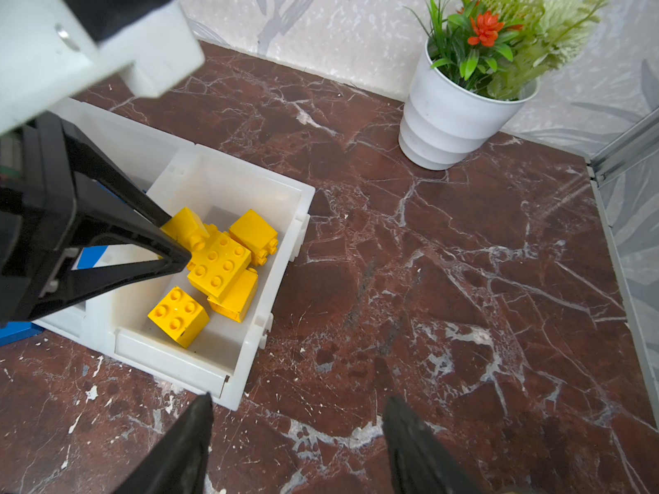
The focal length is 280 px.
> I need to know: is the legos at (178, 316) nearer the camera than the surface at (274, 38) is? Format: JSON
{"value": true}
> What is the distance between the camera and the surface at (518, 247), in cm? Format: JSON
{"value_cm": 38.5}
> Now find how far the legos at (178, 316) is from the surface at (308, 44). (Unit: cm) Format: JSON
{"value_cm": 46.0}
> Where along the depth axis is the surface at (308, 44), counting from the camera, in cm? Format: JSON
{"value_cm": 47.0}
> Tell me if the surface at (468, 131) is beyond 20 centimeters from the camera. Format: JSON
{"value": true}
